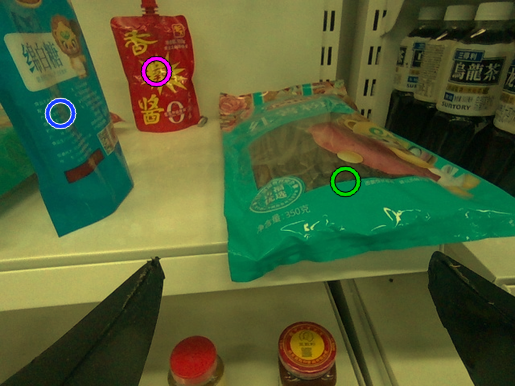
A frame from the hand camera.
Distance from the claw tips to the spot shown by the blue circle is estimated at 8in.
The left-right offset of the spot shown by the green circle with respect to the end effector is 2in to the right.
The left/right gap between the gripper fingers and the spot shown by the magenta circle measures 6in to the left.
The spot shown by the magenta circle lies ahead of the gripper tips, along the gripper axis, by 15in.
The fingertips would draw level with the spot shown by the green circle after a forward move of 5in.
